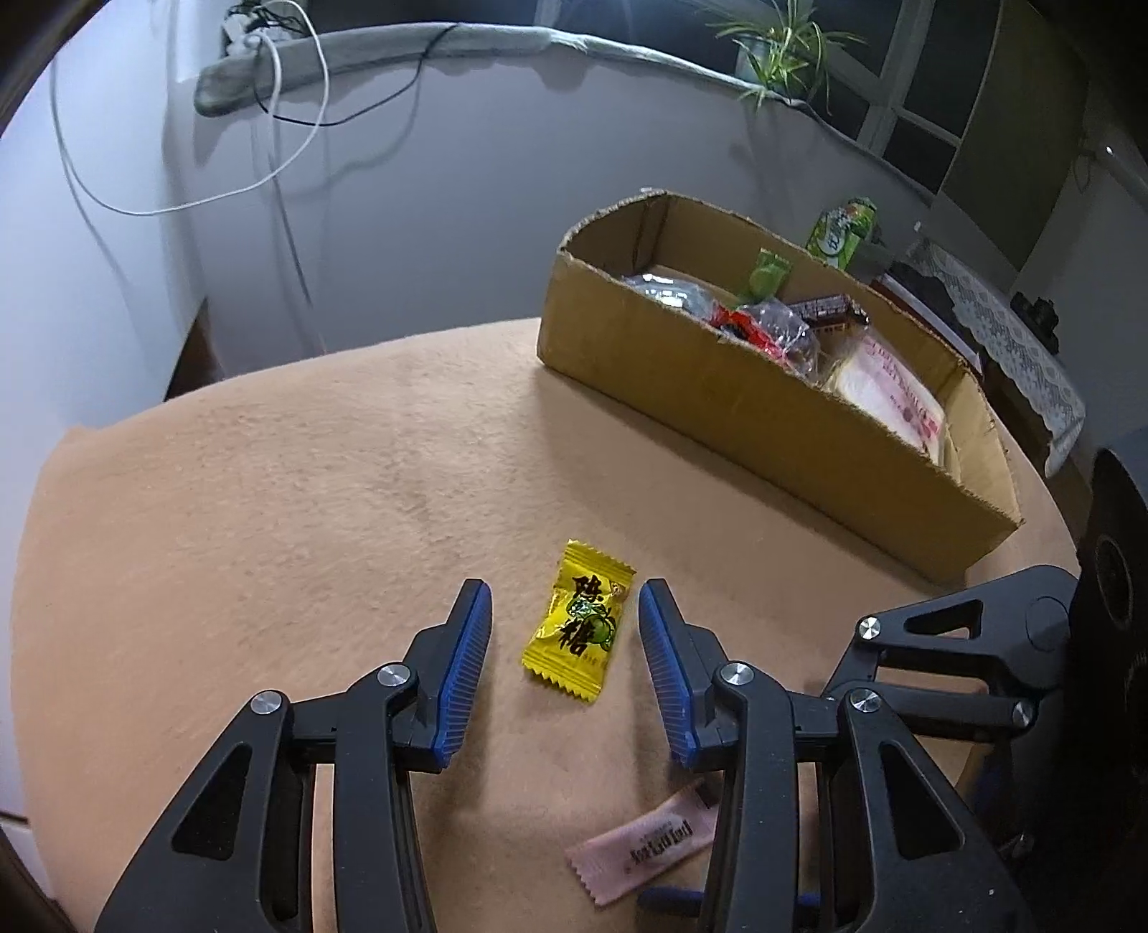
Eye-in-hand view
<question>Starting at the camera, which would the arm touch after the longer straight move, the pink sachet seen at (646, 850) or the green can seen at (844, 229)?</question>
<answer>the green can</answer>
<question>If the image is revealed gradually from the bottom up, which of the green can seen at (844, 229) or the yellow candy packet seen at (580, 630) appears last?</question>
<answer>the green can</answer>
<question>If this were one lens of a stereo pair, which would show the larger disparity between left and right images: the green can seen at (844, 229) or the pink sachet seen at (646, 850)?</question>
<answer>the pink sachet</answer>
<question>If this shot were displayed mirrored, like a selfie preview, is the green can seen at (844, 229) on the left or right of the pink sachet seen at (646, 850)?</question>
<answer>left</answer>
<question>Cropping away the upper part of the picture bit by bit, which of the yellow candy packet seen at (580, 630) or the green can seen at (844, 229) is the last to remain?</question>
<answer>the yellow candy packet</answer>
